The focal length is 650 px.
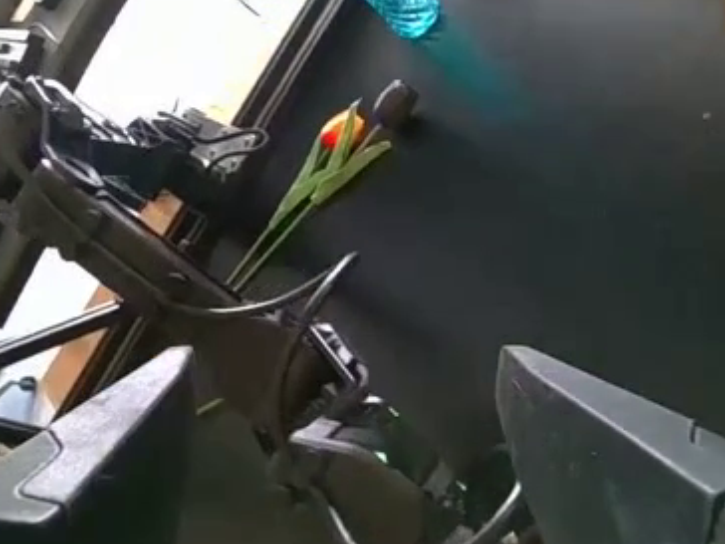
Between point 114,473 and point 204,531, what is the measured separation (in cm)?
60.1

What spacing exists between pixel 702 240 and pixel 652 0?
0.220 metres

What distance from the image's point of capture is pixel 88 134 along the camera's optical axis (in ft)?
1.400

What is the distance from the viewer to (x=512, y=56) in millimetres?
609

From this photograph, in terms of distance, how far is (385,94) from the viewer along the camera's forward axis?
63.8cm

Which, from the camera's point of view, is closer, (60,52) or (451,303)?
(451,303)

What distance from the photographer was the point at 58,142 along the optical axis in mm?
408

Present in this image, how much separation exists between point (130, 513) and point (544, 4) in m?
0.636

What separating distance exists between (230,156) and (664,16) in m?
0.476

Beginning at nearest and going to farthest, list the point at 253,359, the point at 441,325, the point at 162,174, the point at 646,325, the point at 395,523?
the point at 395,523 → the point at 253,359 → the point at 646,325 → the point at 441,325 → the point at 162,174

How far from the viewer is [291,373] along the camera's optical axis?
1.283 feet

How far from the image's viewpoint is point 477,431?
19.24 inches

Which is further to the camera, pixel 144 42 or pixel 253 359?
pixel 144 42

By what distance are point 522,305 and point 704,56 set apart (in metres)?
0.226

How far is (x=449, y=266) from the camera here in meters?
0.561

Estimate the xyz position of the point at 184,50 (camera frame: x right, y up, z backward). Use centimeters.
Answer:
(-79.8, 98.9, -281.1)

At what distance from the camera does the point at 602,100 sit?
535 mm

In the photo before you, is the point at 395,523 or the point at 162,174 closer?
the point at 395,523

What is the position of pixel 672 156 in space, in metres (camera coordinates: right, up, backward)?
(0.221, 0.083, -0.485)

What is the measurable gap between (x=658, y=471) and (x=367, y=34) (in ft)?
2.435

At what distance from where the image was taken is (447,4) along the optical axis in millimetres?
688

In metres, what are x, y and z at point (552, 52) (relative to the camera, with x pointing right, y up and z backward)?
(0.166, 0.193, -0.583)

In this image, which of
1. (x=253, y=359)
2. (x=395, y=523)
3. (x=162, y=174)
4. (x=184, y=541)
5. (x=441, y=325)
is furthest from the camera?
(x=162, y=174)
